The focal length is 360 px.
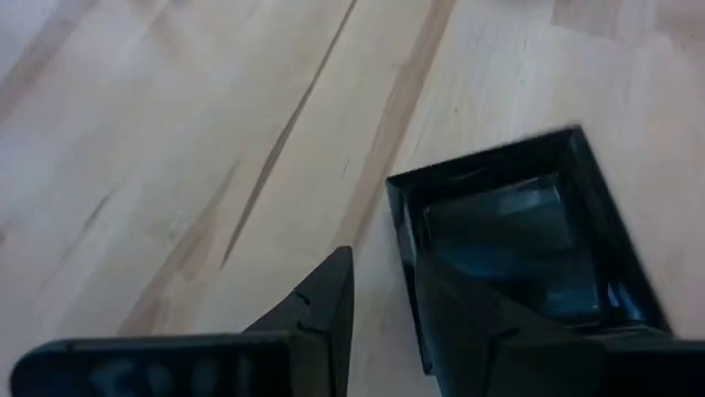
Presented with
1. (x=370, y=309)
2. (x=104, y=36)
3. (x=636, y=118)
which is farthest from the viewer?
(x=104, y=36)

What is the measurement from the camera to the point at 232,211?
13.2 cm

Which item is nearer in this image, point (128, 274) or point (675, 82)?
point (128, 274)

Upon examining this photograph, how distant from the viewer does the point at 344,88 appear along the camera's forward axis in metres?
0.150

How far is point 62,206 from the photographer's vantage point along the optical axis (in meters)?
0.135

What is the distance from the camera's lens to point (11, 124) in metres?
0.149

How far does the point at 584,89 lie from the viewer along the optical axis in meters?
0.146

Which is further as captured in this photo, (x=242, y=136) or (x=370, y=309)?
(x=242, y=136)

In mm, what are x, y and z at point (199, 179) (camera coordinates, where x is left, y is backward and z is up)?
(60, -137, 9)

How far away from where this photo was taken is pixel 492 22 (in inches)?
6.29

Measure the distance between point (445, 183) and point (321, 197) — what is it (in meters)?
0.045

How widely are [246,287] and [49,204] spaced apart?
3.38 inches

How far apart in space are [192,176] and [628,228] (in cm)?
16.2

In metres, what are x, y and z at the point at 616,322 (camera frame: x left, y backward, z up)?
(-0.079, -0.106, -0.036)

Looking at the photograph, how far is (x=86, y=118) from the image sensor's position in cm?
14.9

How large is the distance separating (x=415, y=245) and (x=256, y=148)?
7.3 cm

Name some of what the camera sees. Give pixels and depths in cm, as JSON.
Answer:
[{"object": "small dark square plate", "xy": [518, 236], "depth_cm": 12.0}]

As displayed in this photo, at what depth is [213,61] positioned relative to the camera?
15.7cm
